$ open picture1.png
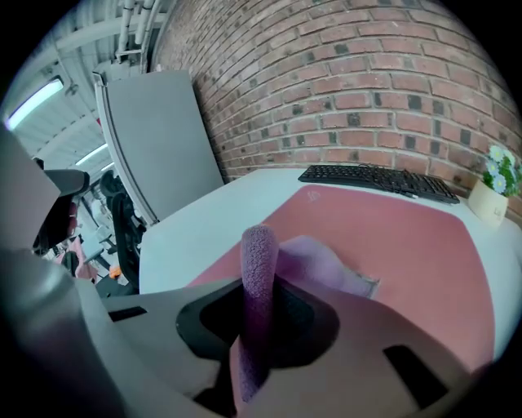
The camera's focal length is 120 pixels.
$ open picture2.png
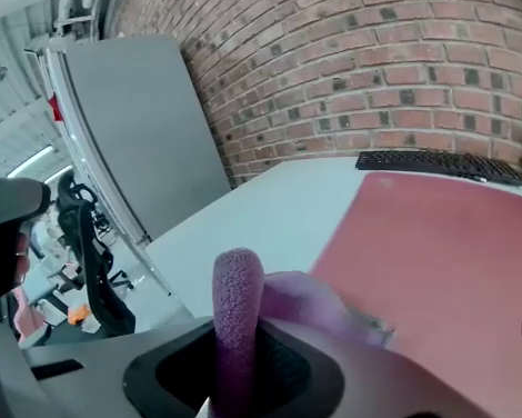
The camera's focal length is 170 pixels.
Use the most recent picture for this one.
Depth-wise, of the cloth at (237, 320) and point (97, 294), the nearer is the cloth at (237, 320).
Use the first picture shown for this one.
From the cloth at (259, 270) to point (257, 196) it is 27 centimetres.
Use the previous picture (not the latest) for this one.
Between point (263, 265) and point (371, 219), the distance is 20 centimetres.
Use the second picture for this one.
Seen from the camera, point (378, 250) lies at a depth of 17 centimetres.
